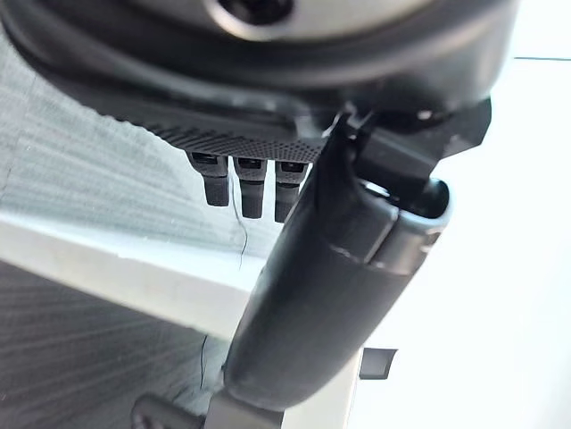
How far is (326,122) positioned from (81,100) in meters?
0.052

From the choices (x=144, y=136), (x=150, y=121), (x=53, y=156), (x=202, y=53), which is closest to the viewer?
(x=202, y=53)

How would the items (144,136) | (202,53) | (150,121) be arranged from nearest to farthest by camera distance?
(202,53) < (150,121) < (144,136)

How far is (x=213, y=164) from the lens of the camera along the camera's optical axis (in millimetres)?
119

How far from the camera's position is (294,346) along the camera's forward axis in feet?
0.237

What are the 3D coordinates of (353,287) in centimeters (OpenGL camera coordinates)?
(1.3, -1.5, -6.3)

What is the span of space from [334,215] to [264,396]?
62mm

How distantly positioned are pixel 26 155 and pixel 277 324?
85.5 centimetres

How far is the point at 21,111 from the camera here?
60.4 centimetres

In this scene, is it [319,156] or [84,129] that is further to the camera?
[84,129]

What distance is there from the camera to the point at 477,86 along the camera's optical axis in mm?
49

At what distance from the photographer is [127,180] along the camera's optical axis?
2.846 ft

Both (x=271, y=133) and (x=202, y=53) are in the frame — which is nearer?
(x=202, y=53)

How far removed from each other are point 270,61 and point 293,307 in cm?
5.4

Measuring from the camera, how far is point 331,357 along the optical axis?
0.243 feet

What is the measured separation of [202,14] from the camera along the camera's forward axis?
4.1 cm

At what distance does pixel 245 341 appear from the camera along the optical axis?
7.8 cm

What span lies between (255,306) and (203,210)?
1.237m

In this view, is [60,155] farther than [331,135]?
Yes

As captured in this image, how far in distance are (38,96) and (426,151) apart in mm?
904

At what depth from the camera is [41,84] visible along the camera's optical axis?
632mm

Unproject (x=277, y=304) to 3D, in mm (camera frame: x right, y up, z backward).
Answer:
(-5, -20, -70)

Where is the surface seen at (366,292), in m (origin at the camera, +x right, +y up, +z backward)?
(0.016, -0.016, -0.064)
